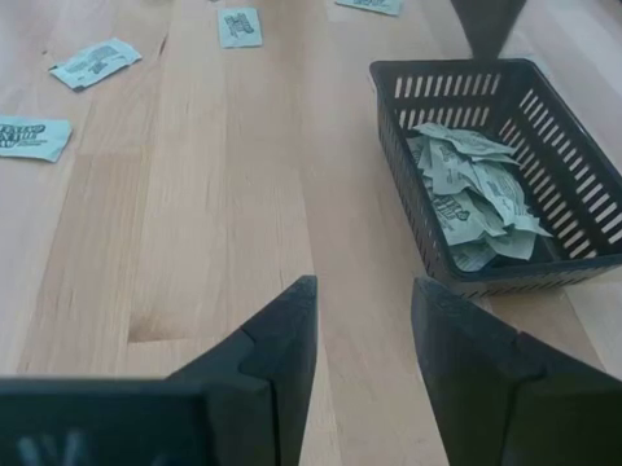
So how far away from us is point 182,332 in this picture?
About 21 centimeters.

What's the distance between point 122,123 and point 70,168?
I'd say 5 centimeters.

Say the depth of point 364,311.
Point 364,311 sits about 22 centimeters away.

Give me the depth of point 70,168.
It's 26 centimeters away.

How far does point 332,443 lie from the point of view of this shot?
It's about 18 centimeters away.

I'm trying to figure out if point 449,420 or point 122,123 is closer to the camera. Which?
It's point 449,420.

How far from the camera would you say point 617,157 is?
30 centimeters or so.

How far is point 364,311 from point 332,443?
They're about 7 centimeters apart.

